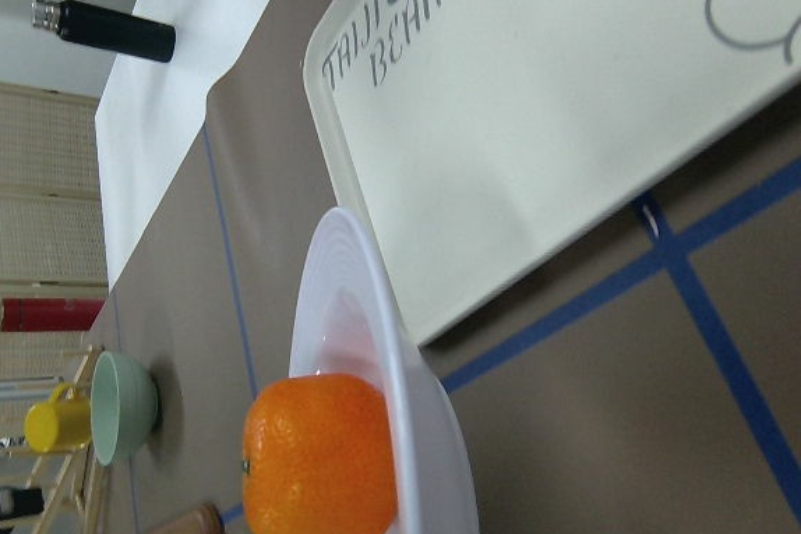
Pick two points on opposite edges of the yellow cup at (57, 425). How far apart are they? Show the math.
True size ~ 8.8 cm
Endpoints: (57, 386), (57, 451)
Size in the image = 451 - 386 = 65 px
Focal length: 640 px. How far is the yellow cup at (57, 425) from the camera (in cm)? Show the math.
Distance from the camera = focal length * true size / size in the image = 640 * 8.8 / 65 = 86.6 cm
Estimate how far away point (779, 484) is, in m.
0.234
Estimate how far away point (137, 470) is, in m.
0.857
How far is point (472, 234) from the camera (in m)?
0.365
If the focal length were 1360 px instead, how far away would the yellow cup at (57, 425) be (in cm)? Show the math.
Distance from the camera = focal length * true size / size in the image = 1360 * 8.8 / 65 = 184.1 cm
